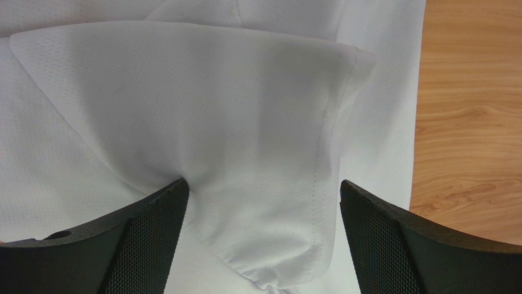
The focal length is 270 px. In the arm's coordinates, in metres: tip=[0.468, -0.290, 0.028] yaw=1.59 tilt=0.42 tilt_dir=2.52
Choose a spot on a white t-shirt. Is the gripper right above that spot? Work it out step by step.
White t-shirt: at (184, 92)
Where the gripper would land: (263, 183)
Offset right in the image ≈ -0.035 m
Offset up in the image ≈ 0.054 m
Image right, in the arm's axes = (cos(yaw), sin(yaw)) = (cos(1.59), sin(1.59)) = (-0.019, 1.000)
Image up, in the arm's axes = (-sin(yaw), cos(yaw)) = (-1.000, -0.019)
Move = offset right × image right + offset up × image up = -0.035 × (-0.019, 1.000) + 0.054 × (-1.000, -0.019) = (-0.053, -0.036) m
Goal = tip + move = (0.468, -0.290) + (-0.053, -0.036) = (0.415, -0.326) m
Length of the move = √((-0.053)² + (-0.036)²) = 0.064 m
Lined up (within 0.02 m)? 0.064 ≥ 0.02, so no
